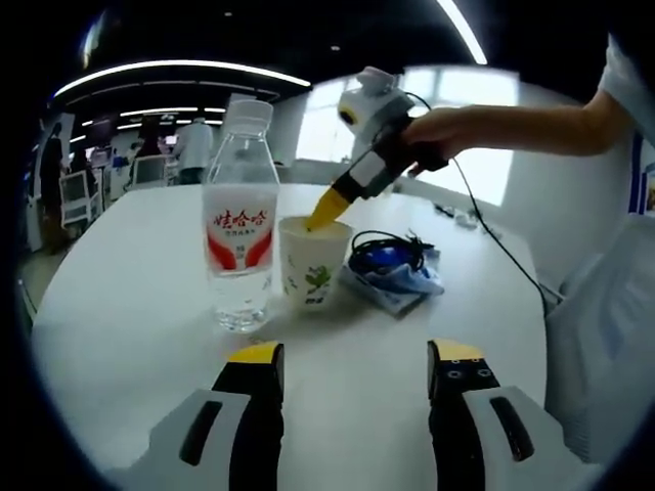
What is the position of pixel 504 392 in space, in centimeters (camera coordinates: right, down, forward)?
(6.1, 5.5, 5.5)

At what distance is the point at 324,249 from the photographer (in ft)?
0.570

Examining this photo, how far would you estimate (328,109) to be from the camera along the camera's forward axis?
11.357ft

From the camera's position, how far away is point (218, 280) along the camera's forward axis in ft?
0.425

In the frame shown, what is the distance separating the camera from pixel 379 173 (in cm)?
18.4

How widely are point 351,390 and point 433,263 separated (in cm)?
27.9

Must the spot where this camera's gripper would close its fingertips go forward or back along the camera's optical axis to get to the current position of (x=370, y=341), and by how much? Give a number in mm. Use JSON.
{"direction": "forward", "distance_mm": 60}

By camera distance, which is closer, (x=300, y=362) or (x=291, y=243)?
(x=300, y=362)

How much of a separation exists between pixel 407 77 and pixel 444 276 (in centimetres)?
334.0

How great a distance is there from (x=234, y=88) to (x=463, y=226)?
5630 millimetres

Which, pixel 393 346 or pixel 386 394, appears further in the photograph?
pixel 393 346

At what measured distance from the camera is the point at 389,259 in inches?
11.50

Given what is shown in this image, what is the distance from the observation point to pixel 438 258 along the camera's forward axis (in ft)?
1.206

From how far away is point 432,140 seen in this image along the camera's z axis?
0.676 feet

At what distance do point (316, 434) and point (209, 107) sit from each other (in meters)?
6.391

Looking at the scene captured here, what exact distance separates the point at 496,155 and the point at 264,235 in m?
2.630

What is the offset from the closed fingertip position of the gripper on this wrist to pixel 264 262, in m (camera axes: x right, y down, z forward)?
(-0.057, -0.043, 0.021)

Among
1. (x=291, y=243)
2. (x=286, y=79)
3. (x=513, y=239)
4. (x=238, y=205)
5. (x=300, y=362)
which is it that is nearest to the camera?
(x=238, y=205)

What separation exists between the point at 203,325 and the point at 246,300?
5.9 centimetres

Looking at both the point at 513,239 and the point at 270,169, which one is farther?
the point at 513,239

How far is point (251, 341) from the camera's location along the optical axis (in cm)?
15.4

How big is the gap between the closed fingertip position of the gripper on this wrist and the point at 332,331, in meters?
0.068

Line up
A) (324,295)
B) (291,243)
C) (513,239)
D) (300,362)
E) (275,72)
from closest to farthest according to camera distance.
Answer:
1. (300,362)
2. (291,243)
3. (324,295)
4. (513,239)
5. (275,72)

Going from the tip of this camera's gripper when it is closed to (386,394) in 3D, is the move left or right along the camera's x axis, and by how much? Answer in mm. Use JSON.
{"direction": "right", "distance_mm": 30}

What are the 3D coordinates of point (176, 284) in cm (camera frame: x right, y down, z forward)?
(-19.4, 3.7, 18.6)

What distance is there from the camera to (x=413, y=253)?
11.99 inches

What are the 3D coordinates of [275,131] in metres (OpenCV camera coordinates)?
(-1.864, -3.087, 4.699)
